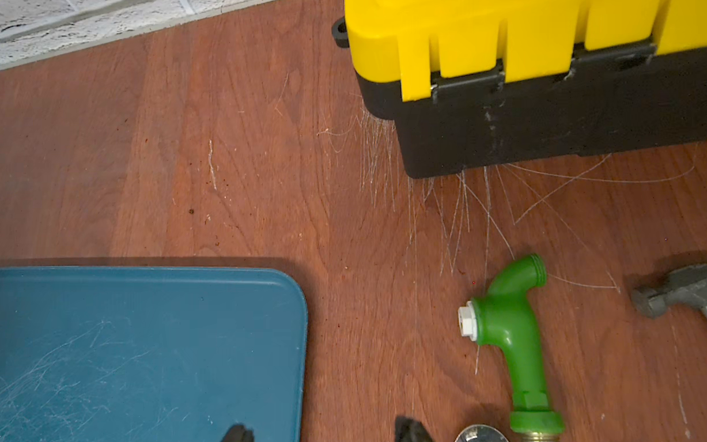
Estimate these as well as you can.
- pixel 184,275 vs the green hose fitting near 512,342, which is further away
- Pixel 184,275, by depth.
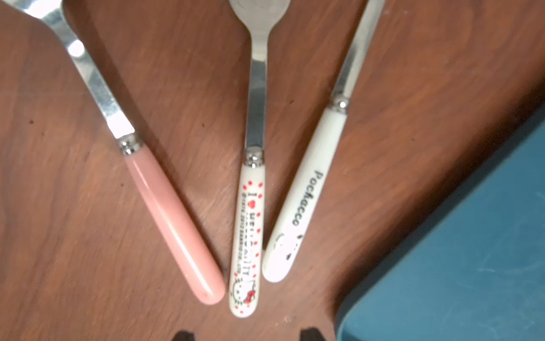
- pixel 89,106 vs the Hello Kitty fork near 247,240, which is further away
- The Hello Kitty fork near 247,240, by depth.
